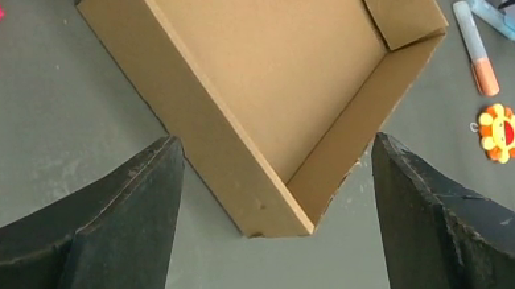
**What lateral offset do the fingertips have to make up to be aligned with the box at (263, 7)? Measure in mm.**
left by 10

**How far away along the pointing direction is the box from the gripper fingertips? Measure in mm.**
221

